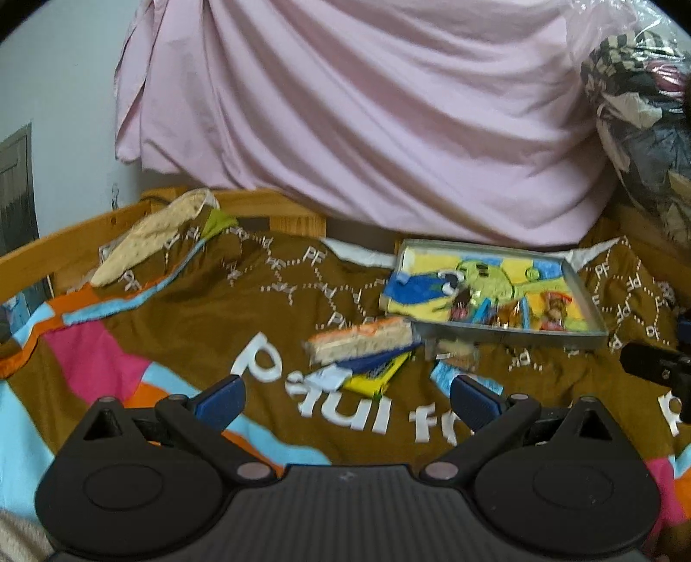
sensor-to-point at (597, 280) distance	47.0 centimetres
distance camera to the point at (499, 387)	36.1 centimetres
Euclidean distance the point at (564, 74) to the point at (264, 368)	88.3 centimetres
direct distance the point at (597, 280)–the point at (505, 340)	27.0 centimetres
closer to camera (the point at (569, 94) vs the point at (264, 368))	the point at (264, 368)
depth to the point at (183, 121)	54.3 centimetres
viewer distance to the point at (564, 74)	49.2 centimetres
